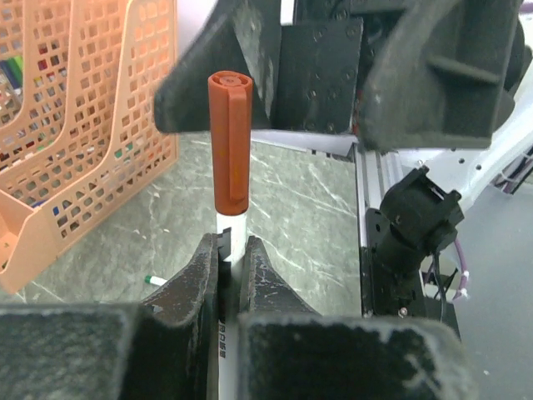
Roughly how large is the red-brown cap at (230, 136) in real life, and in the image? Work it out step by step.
Physical size ≈ 4.3 cm
Edges: (230, 72), (230, 215)
Size in the image = 215 − 72 = 143 px
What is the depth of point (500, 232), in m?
0.60
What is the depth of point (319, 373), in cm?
3.1
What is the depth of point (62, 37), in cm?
50.8
